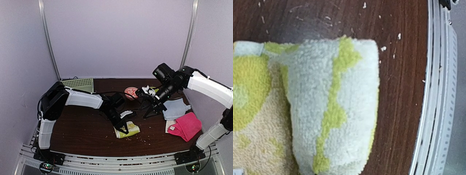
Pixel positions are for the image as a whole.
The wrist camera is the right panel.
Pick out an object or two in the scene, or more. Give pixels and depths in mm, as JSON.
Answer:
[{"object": "yellow towel", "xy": [268, 120], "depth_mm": 75}]

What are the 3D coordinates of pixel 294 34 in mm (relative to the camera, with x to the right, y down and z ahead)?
(-33, -32, 103)

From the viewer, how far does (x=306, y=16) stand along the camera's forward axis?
0.109 meters

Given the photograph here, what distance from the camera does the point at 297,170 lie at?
8.3cm

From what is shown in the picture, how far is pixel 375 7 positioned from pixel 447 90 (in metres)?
0.186

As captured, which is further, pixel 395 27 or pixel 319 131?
pixel 395 27

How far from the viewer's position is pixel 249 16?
0.084m

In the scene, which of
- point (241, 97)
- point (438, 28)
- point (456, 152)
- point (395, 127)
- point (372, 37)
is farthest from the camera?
point (456, 152)

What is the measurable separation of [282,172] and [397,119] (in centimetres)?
12.3

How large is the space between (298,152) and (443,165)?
28.9 centimetres

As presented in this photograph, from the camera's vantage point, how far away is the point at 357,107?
72 millimetres

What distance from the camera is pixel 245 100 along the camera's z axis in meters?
0.069

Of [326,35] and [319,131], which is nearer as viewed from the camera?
[319,131]

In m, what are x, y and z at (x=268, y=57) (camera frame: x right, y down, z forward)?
(-0.037, -0.014, 0.078)

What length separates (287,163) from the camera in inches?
3.14

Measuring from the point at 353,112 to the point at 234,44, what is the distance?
6.6 centimetres

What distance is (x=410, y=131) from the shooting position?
0.193 meters

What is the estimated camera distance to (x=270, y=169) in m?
0.075
